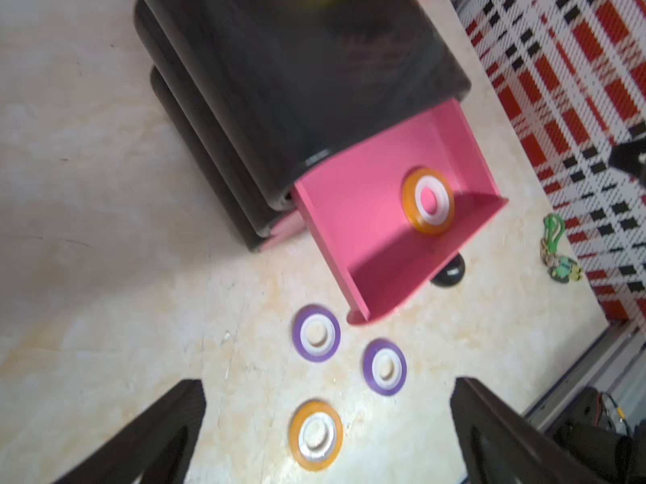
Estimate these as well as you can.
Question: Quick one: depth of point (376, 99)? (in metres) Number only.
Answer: 0.165

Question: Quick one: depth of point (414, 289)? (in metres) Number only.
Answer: 0.168

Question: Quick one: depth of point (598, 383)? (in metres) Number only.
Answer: 0.436

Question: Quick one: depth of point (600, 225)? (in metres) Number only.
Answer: 0.532

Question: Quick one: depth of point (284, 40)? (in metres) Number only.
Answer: 0.153

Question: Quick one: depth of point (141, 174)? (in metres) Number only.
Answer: 0.280

